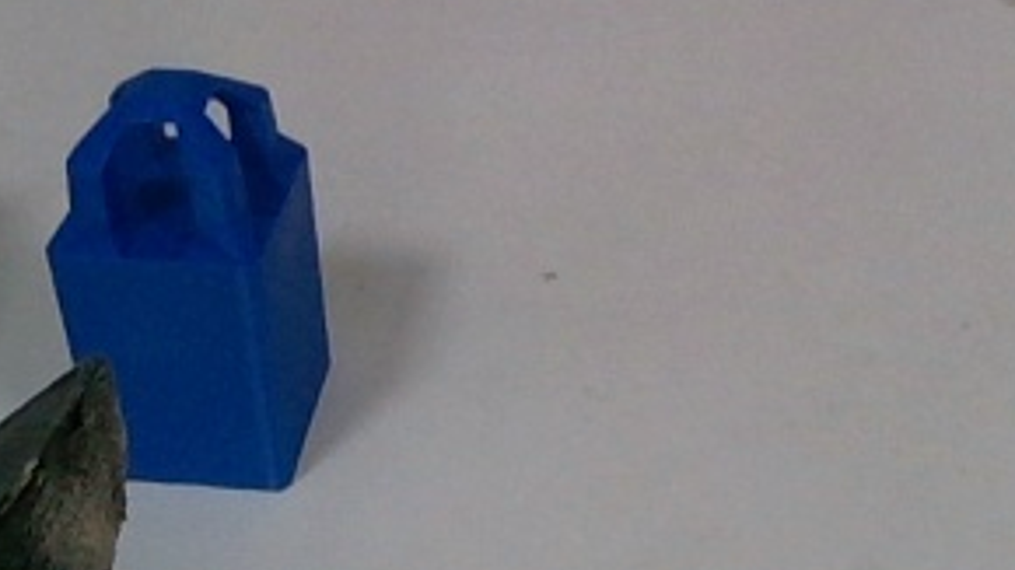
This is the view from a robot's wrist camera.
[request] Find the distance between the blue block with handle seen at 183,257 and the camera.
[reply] 28.9 centimetres.
